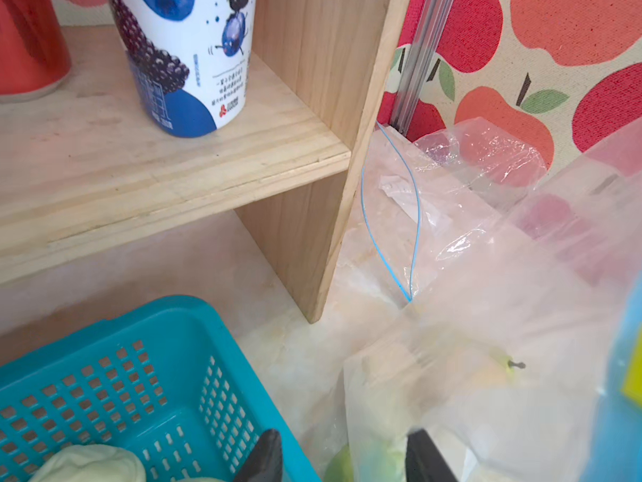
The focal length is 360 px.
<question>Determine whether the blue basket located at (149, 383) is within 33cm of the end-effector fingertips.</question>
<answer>Yes</answer>
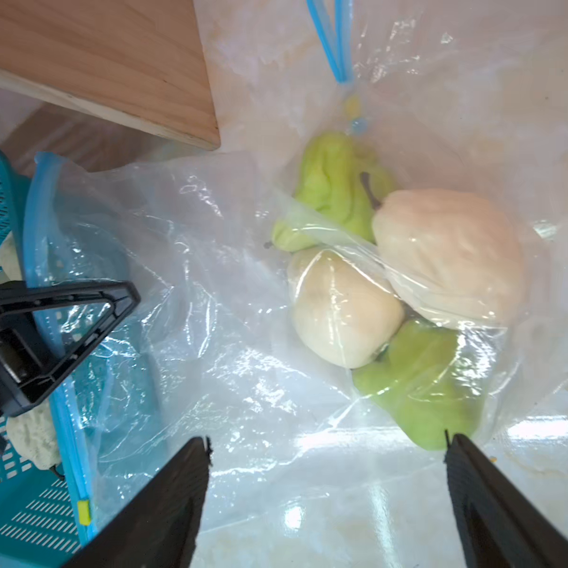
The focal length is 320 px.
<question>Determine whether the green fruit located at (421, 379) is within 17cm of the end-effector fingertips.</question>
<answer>Yes</answer>
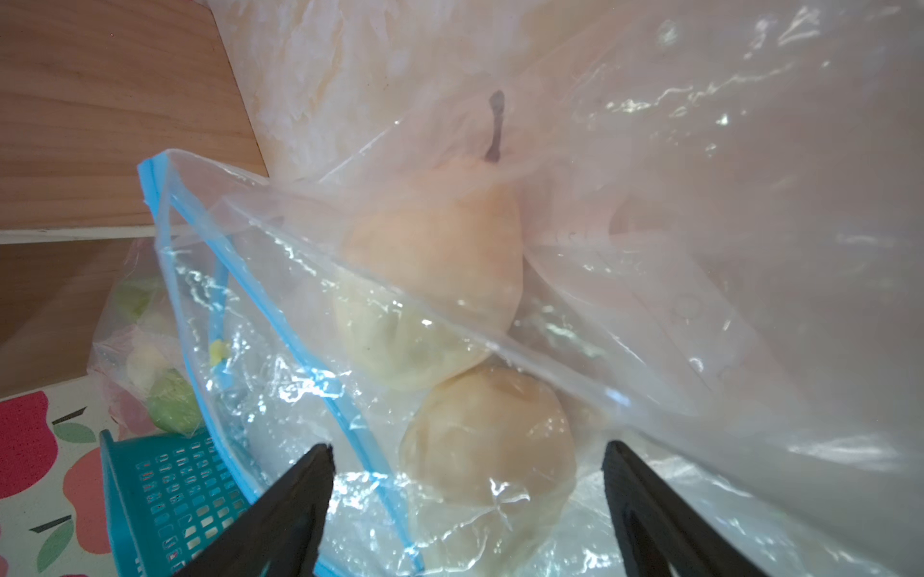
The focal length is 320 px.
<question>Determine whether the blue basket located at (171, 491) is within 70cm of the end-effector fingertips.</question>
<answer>Yes</answer>
